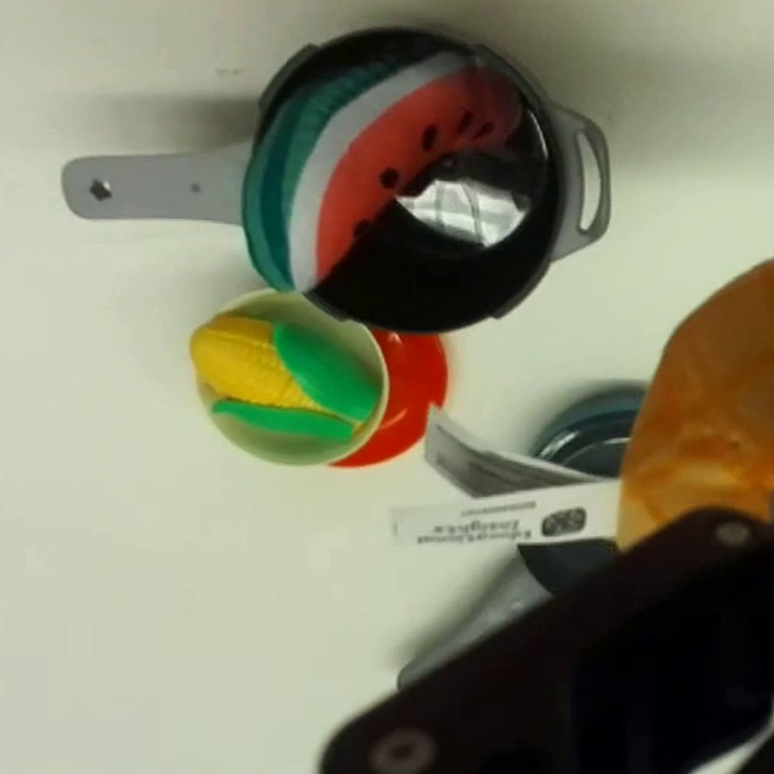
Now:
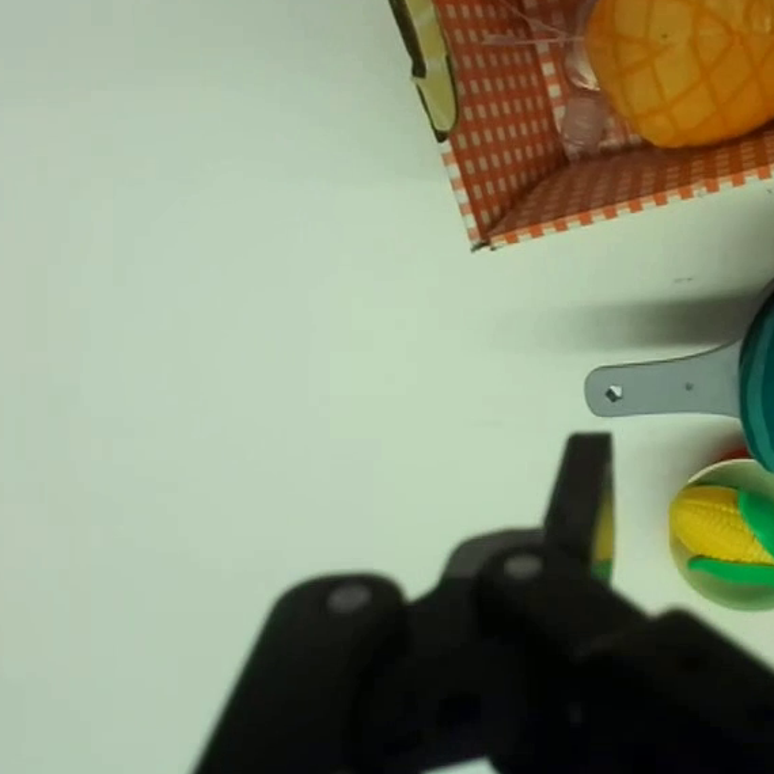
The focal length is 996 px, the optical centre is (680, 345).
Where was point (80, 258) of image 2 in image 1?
out of view
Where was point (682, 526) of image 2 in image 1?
[204, 361]
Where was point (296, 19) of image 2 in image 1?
out of view
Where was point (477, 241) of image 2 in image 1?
out of view
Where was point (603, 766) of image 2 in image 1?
on the gripper
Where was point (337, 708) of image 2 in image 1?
on the gripper
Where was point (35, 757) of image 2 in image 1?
out of view
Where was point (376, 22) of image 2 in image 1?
out of view
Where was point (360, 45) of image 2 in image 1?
out of view
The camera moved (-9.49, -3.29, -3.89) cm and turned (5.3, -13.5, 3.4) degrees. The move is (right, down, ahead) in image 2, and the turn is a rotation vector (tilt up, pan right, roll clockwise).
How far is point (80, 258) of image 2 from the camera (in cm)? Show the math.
Match in image 1: out of view, so can't triangulate
Estimated depth: about 53.3 cm
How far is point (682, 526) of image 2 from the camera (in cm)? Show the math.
Match in image 1: (204, 361)
Lens distortion: small
With the camera's turn undone = (204, 361) rotated by (-5.3, 13.5, -3.4) degrees = (470, 469)
Shift in x = 470 - 682 = -212 px
Pixels from centre = 470 - 680 = -210 px
Depth = (focal length * move right - pixels from centre * move ahead) / shift = (996 * (-9.49) - (-210) * (-3.89)) / (-212) = (-9452.04 - 816.9) / (-212) = -10268.94 / (-212) = 48.4 cm
